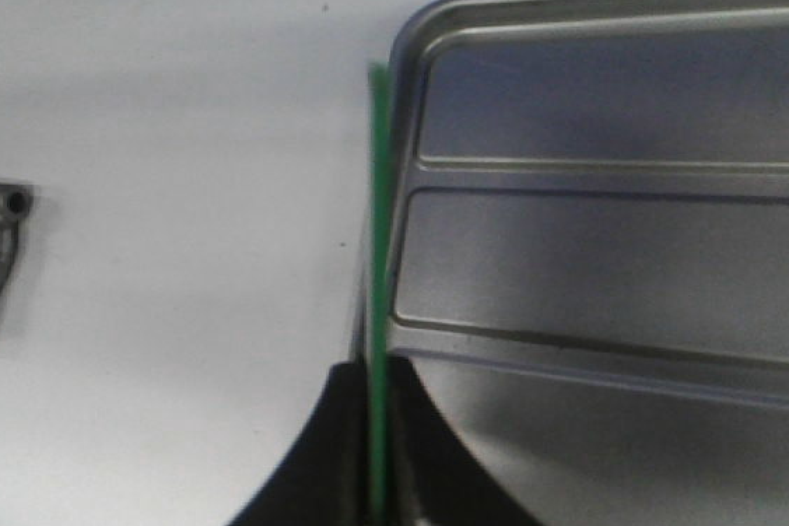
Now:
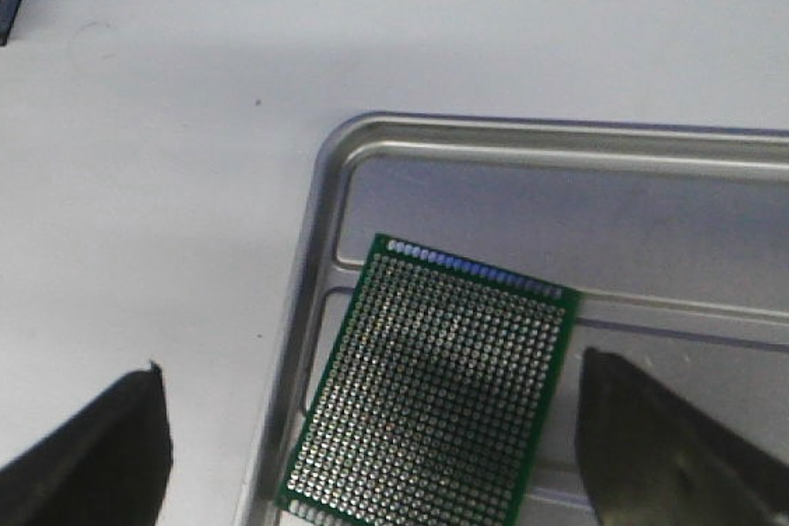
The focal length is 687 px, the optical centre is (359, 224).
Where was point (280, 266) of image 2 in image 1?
[359, 172]
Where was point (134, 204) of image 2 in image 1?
[207, 125]
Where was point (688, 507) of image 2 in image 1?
on the gripper
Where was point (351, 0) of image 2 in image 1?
out of view
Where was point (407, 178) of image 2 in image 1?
[491, 65]
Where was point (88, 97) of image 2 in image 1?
[154, 24]
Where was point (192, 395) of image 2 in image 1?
[277, 308]
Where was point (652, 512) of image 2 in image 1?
on the gripper
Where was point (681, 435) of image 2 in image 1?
on the gripper
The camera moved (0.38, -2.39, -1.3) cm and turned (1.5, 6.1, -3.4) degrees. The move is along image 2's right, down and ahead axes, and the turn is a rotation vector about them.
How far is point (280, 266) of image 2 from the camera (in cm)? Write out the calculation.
Same point in image 1: (359, 172)
Lens distortion: small
With the camera's turn undone = (359, 172) rotated by (-1.5, -6.1, 3.4) degrees = (288, 188)
Disparity in y = 188 - 266 = -78 px
Pixels from centre = 188 - 224 = -36 px
Depth = (focal length * move down - pixels from centre * move ahead) / disparity = (687 * (-2.39) - (-36) * (-1.3)) / (-78) = (-1641.93 - 46.8) / (-78) = -1688.73 / (-78) = 21.7 cm
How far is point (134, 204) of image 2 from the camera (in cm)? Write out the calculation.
Same point in image 1: (207, 125)
Lens distortion: small
With the camera's turn undone = (207, 125) rotated by (-1.5, -6.1, 3.4) degrees = (135, 129)
Disparity in y = 129 - 204 = -75 px
Pixels from centre = 129 - 224 = -95 px
Depth = (focal length * move down - pixels from centre * move ahead) / disparity = (687 * (-2.39) - (-95) * (-1.3)) / (-75) = (-1641.93 - 123.5) / (-75) = -1765.43 / (-75) = 23.5 cm
